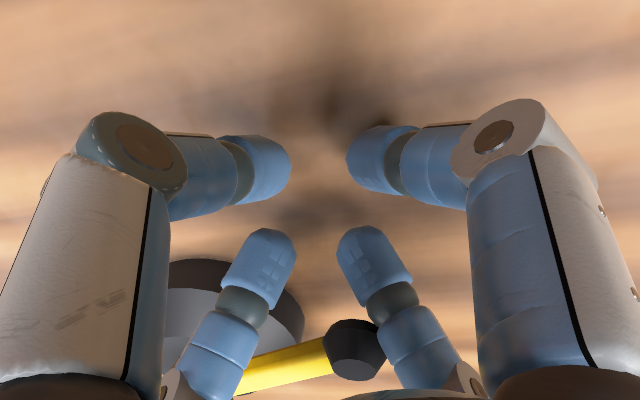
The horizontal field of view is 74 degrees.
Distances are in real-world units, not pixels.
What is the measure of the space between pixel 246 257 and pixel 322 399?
0.194 m

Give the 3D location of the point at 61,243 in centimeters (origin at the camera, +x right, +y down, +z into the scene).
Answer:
(-3.7, 0.6, 6.1)

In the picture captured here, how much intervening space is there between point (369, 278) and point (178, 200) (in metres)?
0.078

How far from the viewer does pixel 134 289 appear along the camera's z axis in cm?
6.1

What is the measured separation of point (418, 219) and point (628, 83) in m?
0.081

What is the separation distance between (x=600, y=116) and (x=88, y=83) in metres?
0.173

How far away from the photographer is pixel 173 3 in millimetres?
129

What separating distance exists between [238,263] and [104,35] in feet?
0.289

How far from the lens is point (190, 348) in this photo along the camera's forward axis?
0.136m

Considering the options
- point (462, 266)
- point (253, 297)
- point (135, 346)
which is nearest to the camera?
point (135, 346)

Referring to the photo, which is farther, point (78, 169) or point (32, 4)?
point (32, 4)

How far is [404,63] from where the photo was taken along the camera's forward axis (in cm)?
13.1

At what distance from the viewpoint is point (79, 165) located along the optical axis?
0.075 m

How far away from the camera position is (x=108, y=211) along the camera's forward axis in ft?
0.223

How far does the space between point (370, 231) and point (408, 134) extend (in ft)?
0.162

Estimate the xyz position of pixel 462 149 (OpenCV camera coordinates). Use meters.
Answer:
(0.030, -0.011, 0.091)

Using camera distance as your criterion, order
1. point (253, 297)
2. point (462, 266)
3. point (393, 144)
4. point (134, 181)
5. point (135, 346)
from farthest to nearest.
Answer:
point (462, 266)
point (253, 297)
point (393, 144)
point (134, 181)
point (135, 346)

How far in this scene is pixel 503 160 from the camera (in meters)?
0.078

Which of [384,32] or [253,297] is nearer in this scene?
[384,32]

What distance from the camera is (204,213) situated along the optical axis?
0.109m

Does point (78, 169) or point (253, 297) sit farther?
point (253, 297)

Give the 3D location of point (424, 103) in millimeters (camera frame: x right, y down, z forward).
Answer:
(34, -31, 138)

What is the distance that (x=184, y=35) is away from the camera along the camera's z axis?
0.445ft
